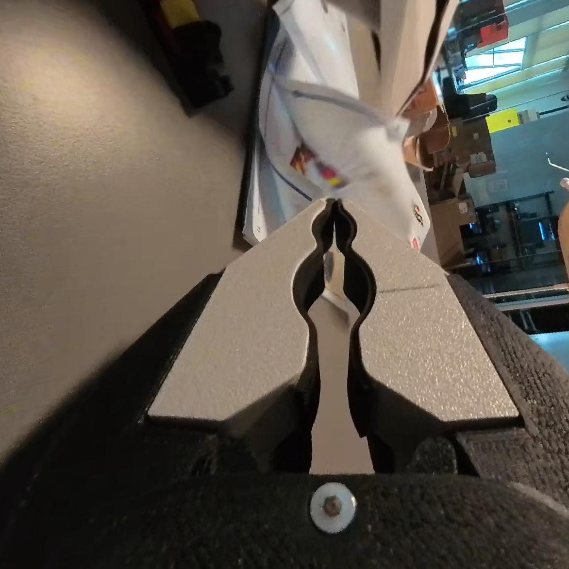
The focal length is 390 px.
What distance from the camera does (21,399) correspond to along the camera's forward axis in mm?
85

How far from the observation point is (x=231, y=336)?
8.4 cm

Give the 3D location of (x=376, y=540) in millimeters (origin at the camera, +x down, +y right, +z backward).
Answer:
(30, 12, -50)

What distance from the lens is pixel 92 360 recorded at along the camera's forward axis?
9.7 cm

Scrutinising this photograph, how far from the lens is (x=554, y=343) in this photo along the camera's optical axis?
3976mm

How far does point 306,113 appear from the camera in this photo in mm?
164

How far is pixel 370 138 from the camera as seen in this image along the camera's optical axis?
0.16 m

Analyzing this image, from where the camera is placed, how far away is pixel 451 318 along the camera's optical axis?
0.08 metres

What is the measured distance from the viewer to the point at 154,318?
0.11 metres

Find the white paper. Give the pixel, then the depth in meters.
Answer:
[354, 159], 0.166 meters

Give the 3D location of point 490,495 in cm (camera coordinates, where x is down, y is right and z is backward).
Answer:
(2.7, 2.8, -5.2)
